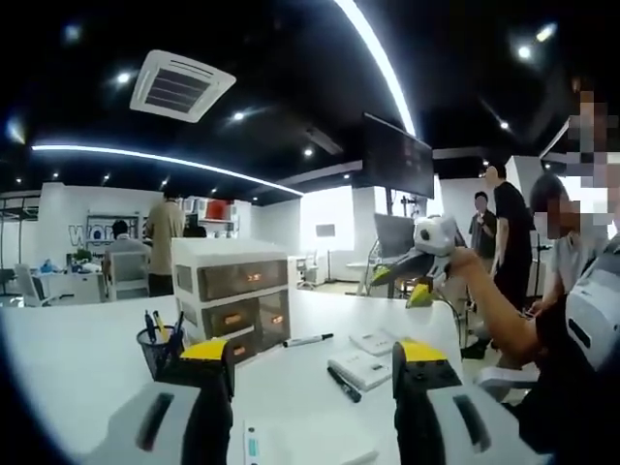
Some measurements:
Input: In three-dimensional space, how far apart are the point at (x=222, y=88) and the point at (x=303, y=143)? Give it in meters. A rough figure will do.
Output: Best guess: 2.27 meters.
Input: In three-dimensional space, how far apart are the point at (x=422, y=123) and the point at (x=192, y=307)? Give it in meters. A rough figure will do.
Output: Best guess: 3.50 meters.
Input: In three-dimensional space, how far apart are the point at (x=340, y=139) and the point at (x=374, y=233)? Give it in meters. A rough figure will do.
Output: Best guess: 2.41 meters.
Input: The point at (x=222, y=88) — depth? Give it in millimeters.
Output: Roughly 1321 millimeters from the viewpoint.
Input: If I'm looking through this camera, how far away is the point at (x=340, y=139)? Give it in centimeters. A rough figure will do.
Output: 331 centimeters or so.
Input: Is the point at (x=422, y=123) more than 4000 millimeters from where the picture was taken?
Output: No.
